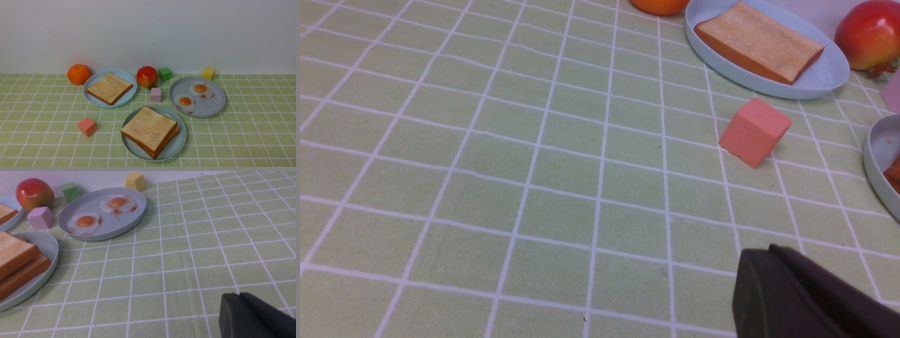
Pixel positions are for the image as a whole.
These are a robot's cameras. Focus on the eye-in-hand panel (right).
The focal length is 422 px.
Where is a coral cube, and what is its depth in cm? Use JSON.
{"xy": [754, 131], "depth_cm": 32.0}
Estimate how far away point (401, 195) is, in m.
0.25
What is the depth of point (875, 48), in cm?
45.7
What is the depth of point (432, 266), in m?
0.22
